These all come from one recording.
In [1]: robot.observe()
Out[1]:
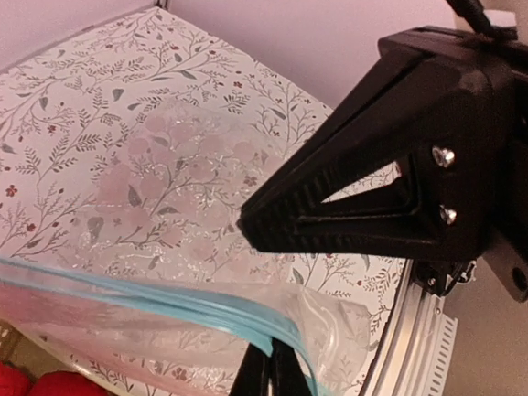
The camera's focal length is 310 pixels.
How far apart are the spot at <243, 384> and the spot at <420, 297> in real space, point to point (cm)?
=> 42.6 cm
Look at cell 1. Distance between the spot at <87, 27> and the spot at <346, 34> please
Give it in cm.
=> 51.8 cm
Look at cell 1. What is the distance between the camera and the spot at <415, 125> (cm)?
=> 6.6 cm
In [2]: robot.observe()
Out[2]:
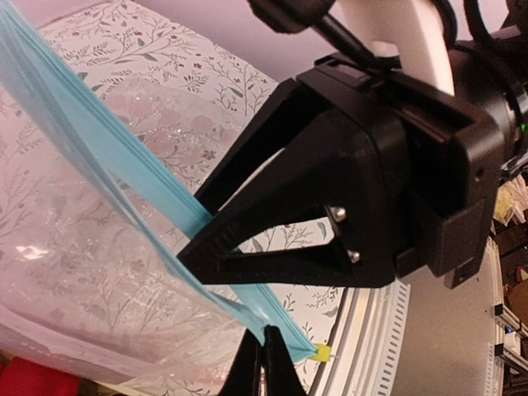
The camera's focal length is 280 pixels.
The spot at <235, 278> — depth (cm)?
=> 10.3 cm
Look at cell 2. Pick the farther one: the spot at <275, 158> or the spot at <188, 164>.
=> the spot at <188, 164>
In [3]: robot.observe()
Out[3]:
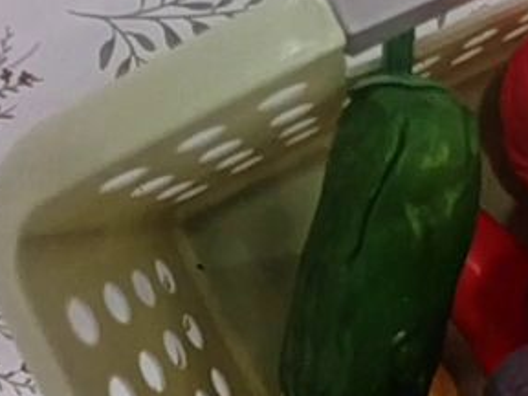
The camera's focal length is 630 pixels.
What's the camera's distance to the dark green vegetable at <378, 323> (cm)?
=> 9.9 cm
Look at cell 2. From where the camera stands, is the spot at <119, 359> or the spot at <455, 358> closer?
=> the spot at <119, 359>
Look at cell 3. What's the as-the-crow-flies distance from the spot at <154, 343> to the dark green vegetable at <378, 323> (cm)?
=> 4.9 cm
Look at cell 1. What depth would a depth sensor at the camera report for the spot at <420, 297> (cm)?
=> 40.6 cm
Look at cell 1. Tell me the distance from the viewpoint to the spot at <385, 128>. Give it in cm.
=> 7.0 cm
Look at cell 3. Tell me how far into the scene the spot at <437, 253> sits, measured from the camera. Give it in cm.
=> 10.0 cm
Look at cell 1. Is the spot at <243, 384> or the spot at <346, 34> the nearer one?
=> the spot at <243, 384>
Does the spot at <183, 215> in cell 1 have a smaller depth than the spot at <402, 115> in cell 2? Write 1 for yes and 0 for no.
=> 0
